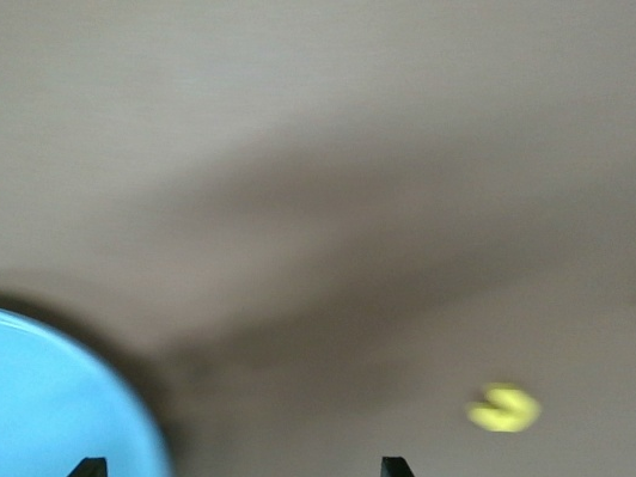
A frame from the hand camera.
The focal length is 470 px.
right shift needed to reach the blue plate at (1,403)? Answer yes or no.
No.

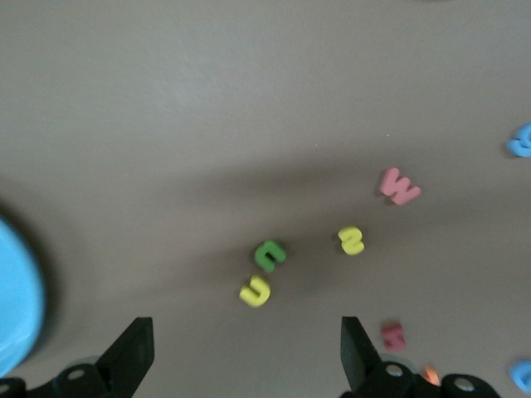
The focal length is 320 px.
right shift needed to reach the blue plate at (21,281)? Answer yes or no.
No.

